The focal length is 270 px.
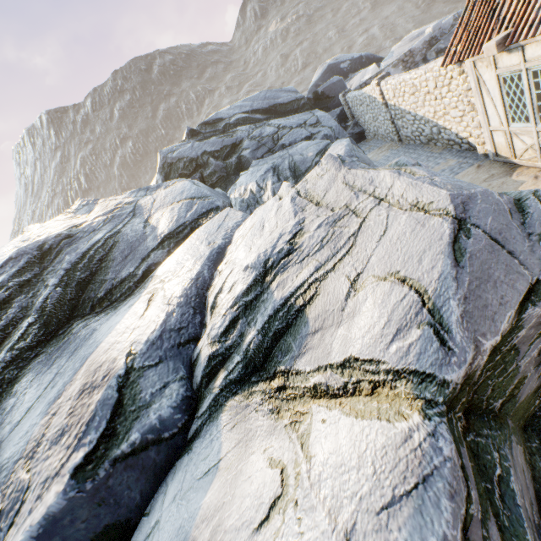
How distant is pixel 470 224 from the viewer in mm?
2643

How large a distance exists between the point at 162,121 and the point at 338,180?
293 ft

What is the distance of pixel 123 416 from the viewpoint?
3.95m

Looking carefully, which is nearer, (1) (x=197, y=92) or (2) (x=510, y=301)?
(2) (x=510, y=301)

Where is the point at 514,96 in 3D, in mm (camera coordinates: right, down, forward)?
(5688, -4051, 6309)

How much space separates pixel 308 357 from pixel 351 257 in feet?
4.46

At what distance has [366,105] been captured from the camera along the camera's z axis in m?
15.5

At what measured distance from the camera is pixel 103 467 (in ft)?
11.5

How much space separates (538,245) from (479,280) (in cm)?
80

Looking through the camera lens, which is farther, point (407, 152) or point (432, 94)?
point (407, 152)

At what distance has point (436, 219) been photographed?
9.23ft

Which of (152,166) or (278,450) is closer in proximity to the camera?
(278,450)

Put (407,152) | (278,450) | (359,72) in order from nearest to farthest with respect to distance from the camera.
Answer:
(278,450), (407,152), (359,72)

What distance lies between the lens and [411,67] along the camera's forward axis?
695 inches

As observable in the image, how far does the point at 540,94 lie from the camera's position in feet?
18.8

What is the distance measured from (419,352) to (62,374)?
6977mm

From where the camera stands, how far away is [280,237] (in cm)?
441

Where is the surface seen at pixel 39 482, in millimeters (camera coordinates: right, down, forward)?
(-3097, 2836, 3623)

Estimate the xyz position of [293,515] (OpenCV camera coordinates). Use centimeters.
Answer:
(19, 198, 219)

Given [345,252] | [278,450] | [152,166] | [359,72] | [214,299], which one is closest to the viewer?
[278,450]

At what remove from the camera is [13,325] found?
25.1 feet

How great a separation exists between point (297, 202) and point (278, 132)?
1383cm

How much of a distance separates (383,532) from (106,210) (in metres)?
14.4
